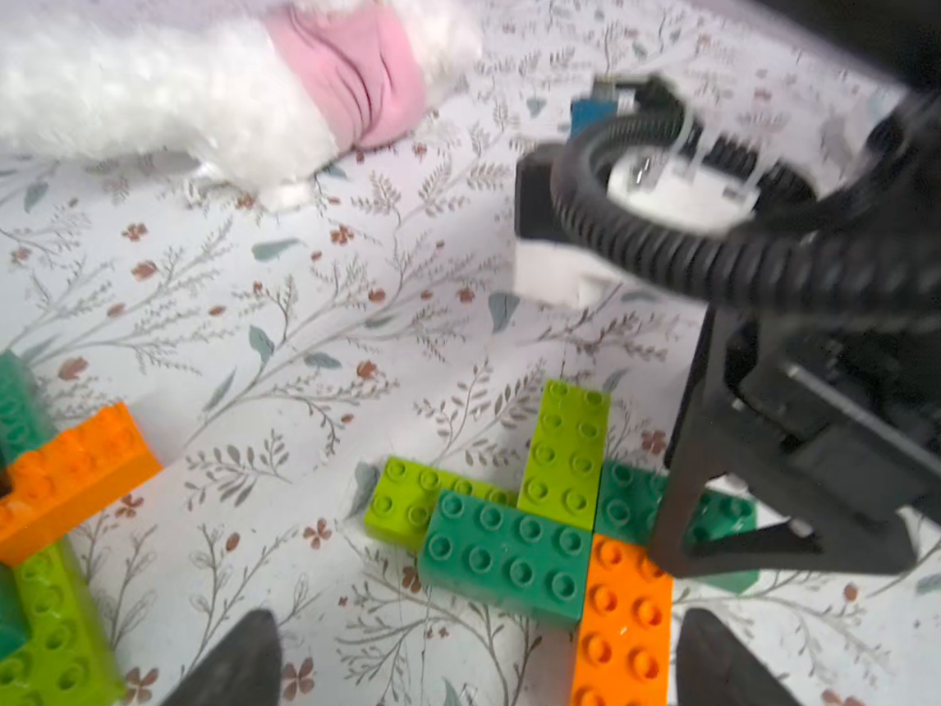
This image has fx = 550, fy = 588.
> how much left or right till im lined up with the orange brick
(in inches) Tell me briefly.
Something like 2.0 in to the right.
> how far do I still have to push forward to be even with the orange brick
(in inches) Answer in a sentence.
It's 2.7 in.
